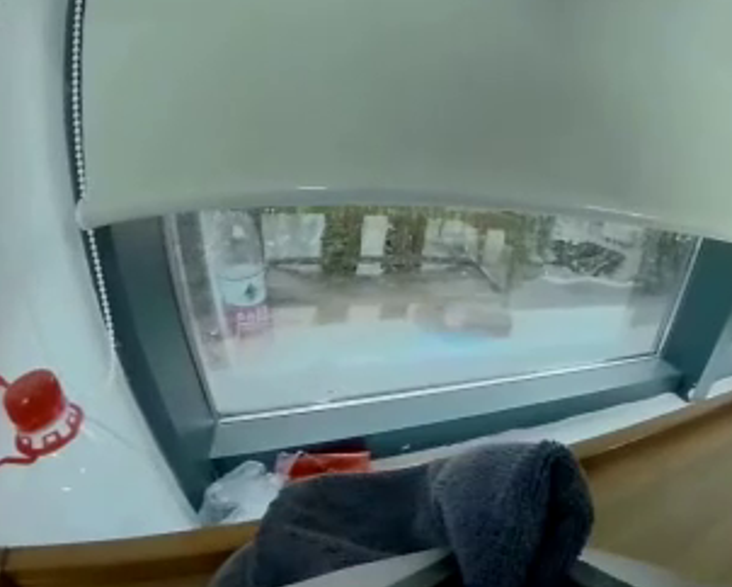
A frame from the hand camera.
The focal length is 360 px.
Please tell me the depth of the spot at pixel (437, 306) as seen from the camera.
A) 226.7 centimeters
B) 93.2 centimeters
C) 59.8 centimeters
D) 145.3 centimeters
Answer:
C) 59.8 centimeters
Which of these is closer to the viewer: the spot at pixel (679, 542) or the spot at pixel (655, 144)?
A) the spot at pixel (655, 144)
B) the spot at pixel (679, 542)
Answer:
B) the spot at pixel (679, 542)
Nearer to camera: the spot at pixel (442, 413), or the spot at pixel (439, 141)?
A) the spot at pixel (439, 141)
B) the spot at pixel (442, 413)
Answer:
A) the spot at pixel (439, 141)
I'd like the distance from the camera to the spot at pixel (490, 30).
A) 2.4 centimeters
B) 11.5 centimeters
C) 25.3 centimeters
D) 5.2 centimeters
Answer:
C) 25.3 centimeters
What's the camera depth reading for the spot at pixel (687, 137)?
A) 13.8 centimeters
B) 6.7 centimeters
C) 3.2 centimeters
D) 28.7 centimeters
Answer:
D) 28.7 centimeters
